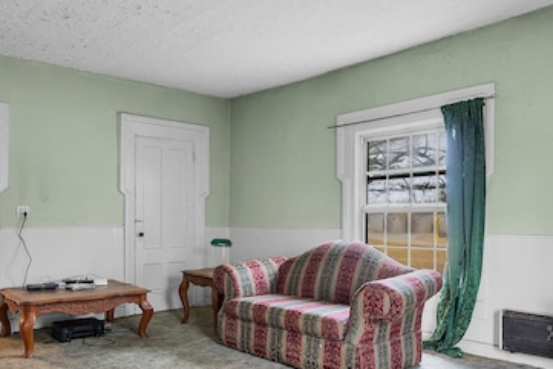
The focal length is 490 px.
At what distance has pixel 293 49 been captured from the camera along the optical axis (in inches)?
178

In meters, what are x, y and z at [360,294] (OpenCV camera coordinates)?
(0.52, 0.71, 3.17)

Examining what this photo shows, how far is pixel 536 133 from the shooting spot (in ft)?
12.6

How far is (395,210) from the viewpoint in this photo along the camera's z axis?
184 inches

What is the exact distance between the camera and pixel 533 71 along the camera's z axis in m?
3.90

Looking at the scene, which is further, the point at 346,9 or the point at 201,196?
the point at 201,196

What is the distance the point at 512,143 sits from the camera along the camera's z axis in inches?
155

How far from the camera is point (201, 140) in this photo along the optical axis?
5.95 meters

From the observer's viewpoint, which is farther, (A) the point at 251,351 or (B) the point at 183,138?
(B) the point at 183,138

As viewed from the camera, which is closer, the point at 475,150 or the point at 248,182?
the point at 475,150

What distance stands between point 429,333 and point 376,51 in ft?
8.16

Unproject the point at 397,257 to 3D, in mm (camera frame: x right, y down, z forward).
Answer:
(1094, 691, 4672)

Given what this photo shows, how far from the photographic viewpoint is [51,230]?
15.1 ft

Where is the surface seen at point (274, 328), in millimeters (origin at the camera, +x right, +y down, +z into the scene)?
(-17, 1066, 3586)

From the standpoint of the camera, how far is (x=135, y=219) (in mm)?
5238

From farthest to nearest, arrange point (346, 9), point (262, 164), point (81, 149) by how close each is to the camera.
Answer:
point (262, 164)
point (81, 149)
point (346, 9)

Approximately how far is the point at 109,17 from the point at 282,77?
209cm

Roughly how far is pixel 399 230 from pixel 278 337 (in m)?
1.70

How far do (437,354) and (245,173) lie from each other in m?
3.01

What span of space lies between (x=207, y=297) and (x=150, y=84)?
8.52 feet

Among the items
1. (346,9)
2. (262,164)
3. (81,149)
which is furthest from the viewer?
(262,164)

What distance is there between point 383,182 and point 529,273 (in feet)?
4.84

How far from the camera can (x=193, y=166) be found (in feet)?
19.2
